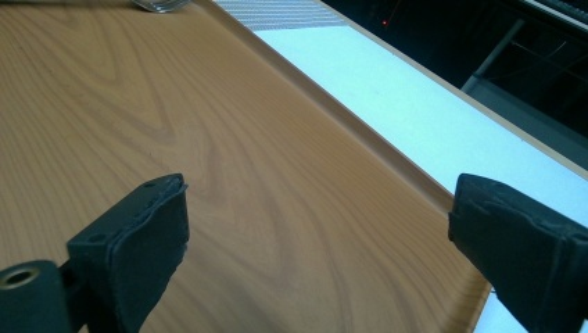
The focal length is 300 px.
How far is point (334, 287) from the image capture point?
0.148 metres

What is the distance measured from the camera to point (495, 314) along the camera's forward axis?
172 mm

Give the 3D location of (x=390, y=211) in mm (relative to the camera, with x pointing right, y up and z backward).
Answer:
(64, -30, -199)

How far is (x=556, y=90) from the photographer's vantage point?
147.3 centimetres

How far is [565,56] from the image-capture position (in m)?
1.420

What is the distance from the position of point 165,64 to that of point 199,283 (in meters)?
0.177

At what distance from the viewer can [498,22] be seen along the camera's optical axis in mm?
1399

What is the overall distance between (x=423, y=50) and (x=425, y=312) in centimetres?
184.9

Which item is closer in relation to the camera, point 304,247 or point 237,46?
point 304,247

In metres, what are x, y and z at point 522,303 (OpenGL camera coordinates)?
(0.051, -0.031, -0.067)

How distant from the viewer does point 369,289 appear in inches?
6.03

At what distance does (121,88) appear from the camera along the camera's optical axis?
199 millimetres

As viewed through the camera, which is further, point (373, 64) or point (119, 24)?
point (373, 64)

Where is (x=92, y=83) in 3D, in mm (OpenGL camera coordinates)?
(-130, 53, -193)

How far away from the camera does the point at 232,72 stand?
0.839 feet

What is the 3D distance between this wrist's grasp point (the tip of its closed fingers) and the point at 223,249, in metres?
0.061

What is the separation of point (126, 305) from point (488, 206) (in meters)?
0.088

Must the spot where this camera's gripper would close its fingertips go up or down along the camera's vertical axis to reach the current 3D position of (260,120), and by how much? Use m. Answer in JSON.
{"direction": "up", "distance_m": 0.041}

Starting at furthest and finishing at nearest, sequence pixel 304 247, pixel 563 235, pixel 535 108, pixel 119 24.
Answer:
pixel 535 108, pixel 119 24, pixel 304 247, pixel 563 235

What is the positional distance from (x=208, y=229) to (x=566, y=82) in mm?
1922

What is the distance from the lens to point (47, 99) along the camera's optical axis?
173 mm

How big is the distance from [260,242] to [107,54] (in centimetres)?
18.2

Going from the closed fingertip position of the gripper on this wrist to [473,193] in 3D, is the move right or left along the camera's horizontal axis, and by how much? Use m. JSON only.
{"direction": "right", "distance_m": 0.040}

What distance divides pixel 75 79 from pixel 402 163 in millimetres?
232

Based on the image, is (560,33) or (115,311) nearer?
(115,311)

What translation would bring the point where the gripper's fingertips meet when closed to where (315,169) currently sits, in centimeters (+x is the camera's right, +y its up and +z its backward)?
(0.6, 0.4, -9.1)

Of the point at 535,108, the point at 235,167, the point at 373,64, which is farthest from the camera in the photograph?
the point at 535,108
